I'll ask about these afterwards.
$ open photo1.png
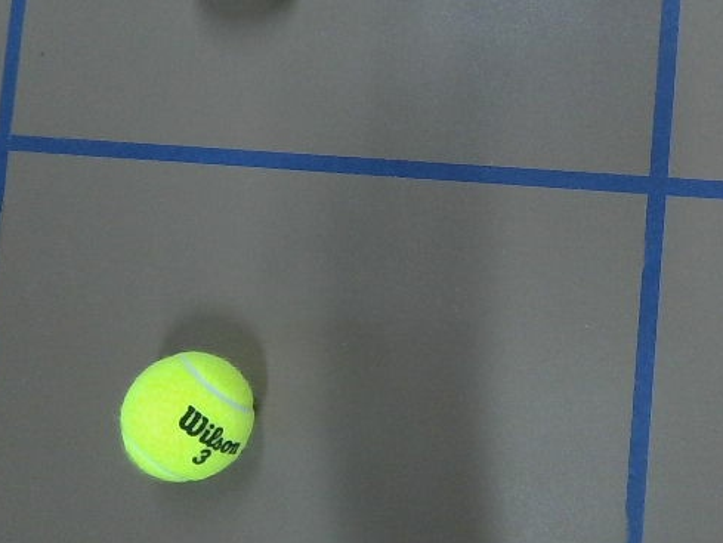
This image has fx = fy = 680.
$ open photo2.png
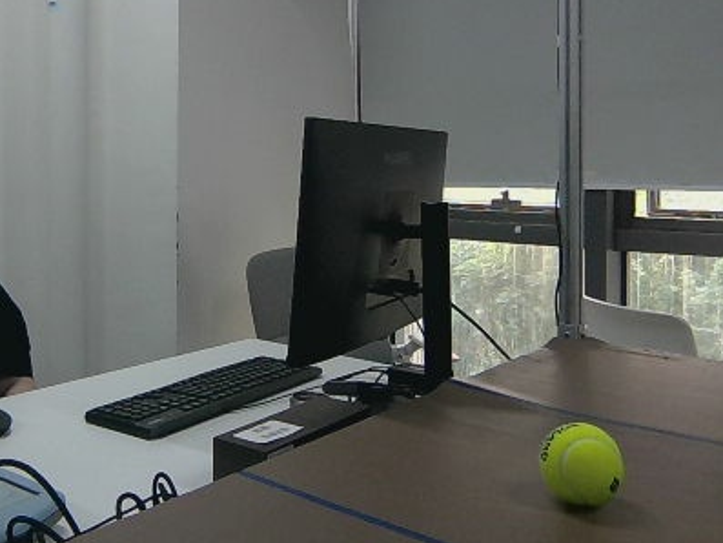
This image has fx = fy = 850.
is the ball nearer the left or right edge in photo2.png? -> Right
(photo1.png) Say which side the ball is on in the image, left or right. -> Left
